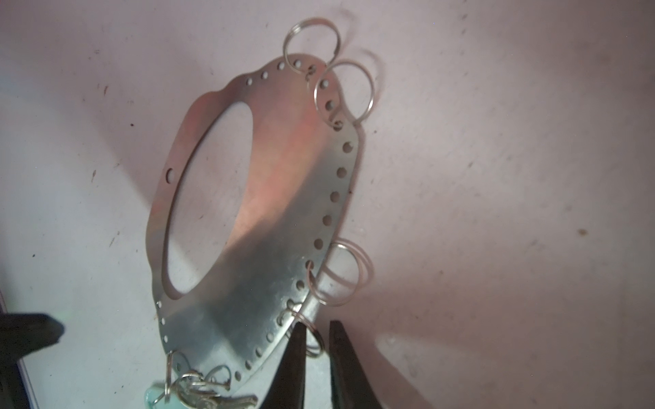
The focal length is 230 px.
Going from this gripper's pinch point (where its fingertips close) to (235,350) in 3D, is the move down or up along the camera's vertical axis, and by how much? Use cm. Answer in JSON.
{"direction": "down", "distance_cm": 2.2}

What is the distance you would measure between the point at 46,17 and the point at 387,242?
0.379 metres

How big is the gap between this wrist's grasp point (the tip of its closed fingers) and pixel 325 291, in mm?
17

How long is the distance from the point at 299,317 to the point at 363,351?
31mm

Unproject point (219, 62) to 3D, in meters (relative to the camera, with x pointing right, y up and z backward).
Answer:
(-0.053, 0.074, -0.128)

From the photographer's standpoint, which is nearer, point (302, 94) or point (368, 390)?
point (368, 390)

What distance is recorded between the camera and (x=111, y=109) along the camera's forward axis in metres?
0.176

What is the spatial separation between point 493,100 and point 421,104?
0.86 inches

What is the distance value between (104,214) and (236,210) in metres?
0.135

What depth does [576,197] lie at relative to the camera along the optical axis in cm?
6.7

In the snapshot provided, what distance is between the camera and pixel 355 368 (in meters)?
0.068

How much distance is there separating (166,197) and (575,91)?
0.626 ft

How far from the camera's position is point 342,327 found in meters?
0.086

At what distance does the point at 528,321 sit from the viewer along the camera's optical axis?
0.234 ft

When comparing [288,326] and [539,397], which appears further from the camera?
[288,326]

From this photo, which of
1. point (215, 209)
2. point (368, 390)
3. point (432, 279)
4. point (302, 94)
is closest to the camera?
point (368, 390)

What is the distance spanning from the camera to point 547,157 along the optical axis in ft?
0.229

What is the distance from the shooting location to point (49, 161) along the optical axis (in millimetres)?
223

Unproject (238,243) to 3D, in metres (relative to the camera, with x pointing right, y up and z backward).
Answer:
(-0.040, -0.020, -0.121)

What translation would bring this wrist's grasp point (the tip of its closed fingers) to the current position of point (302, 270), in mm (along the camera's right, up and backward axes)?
(-4, 22, -11)

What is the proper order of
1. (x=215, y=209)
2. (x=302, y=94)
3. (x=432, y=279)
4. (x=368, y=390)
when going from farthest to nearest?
(x=215, y=209)
(x=302, y=94)
(x=432, y=279)
(x=368, y=390)

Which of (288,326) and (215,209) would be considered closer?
(288,326)

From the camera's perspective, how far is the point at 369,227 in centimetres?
9.2

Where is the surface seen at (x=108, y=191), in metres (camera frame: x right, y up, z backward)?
(-0.158, 0.009, -0.176)

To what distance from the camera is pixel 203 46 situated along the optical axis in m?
0.133

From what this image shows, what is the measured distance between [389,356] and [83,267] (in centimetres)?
24.6

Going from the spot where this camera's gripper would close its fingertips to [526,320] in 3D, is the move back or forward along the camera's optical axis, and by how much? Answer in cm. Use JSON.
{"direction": "back", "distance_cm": 2.3}
